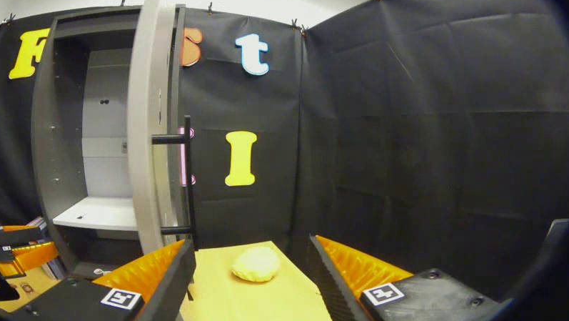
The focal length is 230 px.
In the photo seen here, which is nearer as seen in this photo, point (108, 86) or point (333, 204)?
point (108, 86)

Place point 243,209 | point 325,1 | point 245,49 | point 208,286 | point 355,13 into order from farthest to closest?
point 325,1 → point 243,209 → point 245,49 → point 355,13 → point 208,286

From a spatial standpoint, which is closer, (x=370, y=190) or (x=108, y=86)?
(x=108, y=86)

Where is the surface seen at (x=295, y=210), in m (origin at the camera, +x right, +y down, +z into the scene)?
(0.075, 0.345, 1.360)

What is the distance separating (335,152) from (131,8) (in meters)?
1.044

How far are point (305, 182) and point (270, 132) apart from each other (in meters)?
0.379

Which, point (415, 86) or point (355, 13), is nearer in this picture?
point (415, 86)

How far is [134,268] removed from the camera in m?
0.092

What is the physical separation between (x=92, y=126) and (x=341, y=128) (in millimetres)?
1035

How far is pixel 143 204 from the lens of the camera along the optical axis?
13.8cm

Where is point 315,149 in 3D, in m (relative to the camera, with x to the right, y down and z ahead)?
(0.167, -0.063, 1.227)

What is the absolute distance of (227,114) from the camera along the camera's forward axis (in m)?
1.056

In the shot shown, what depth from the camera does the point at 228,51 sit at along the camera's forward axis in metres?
1.000

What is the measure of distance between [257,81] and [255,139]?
0.341 m

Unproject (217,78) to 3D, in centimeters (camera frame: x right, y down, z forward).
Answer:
(-31.6, -44.7, 99.4)

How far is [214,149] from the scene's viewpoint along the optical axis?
104.9cm

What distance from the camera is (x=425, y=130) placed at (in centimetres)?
68.0

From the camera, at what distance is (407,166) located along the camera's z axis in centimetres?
75.6

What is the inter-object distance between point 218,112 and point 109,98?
53.0cm

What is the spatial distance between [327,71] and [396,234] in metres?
0.922

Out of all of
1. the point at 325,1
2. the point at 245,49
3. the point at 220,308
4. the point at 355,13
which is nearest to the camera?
the point at 220,308

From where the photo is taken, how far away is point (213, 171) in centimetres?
106.6

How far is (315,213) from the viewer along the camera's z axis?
1244 millimetres
